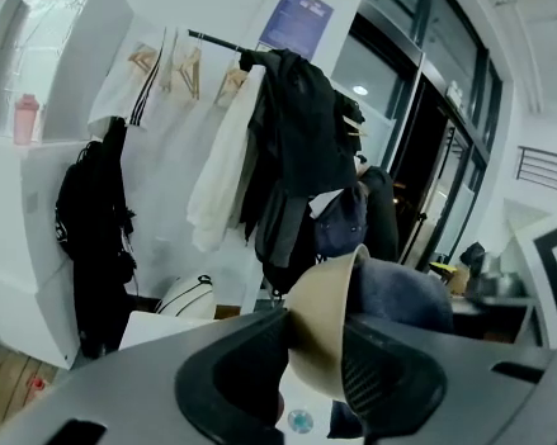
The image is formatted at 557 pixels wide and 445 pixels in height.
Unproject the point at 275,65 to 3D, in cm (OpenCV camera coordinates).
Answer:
(-2.5, -56.5, 57.4)

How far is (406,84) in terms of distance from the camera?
1370mm

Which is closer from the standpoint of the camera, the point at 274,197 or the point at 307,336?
the point at 307,336

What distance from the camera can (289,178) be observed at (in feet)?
2.016

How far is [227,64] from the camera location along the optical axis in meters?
0.768

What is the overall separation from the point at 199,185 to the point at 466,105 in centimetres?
314.3

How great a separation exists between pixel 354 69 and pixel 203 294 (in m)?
1.959

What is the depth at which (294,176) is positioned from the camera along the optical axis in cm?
61.7

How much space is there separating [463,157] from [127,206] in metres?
3.720

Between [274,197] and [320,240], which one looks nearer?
[274,197]

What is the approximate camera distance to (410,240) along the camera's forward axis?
2.189 metres

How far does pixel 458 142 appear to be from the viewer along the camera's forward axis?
71.34 inches

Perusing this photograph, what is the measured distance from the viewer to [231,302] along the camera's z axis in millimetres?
1250

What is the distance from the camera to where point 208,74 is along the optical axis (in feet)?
2.514

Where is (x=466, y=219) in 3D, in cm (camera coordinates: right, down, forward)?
(329.7, -2.6, 244.8)

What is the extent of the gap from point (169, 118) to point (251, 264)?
0.917 m

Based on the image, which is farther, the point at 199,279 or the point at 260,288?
the point at 260,288
